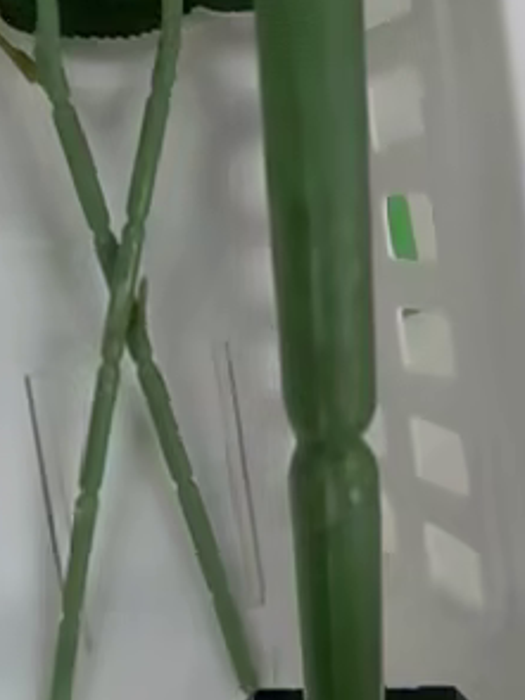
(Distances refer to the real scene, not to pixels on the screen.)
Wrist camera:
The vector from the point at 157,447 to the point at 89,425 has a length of 2 cm.
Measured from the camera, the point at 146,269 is 24 cm away.
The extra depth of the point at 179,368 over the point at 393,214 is 5 cm.
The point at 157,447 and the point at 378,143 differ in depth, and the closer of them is the point at 378,143.
